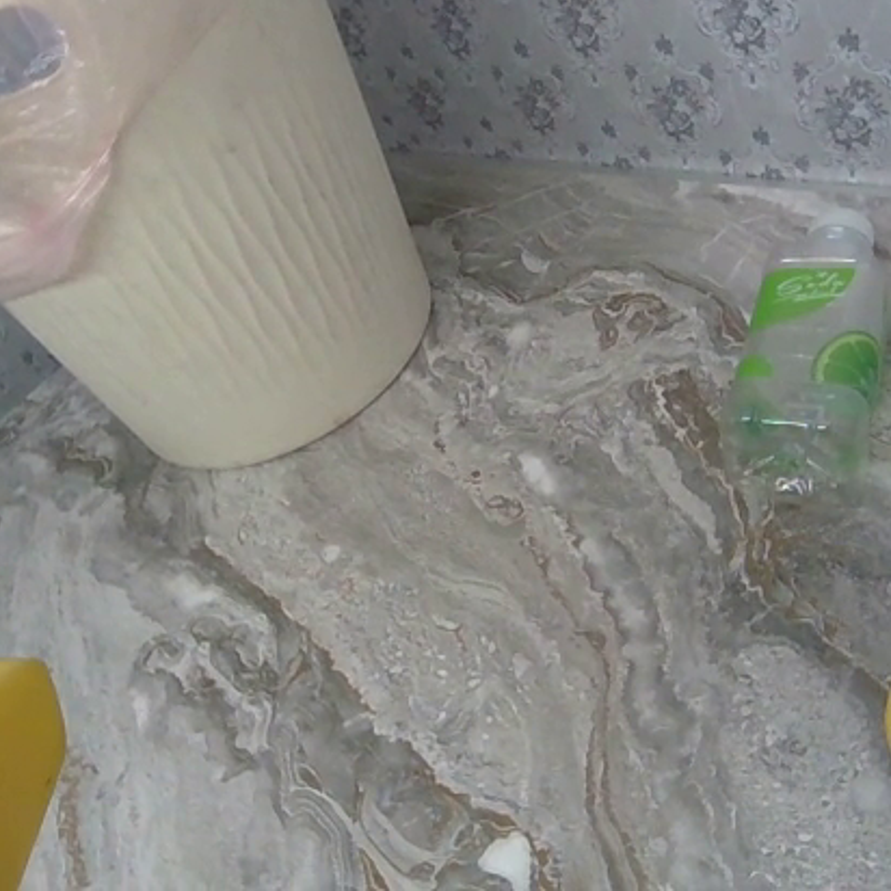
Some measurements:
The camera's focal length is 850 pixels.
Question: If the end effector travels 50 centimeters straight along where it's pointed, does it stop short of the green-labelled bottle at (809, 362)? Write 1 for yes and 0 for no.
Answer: 0

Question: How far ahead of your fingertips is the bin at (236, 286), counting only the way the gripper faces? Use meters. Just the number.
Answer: 0.329

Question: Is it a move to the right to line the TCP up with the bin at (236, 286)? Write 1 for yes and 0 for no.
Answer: 0

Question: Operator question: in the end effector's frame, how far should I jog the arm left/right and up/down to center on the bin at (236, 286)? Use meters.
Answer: 0.114 to the left, 0.068 down

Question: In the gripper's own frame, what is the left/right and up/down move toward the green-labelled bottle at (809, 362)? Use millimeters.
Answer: 141 to the right, 72 down

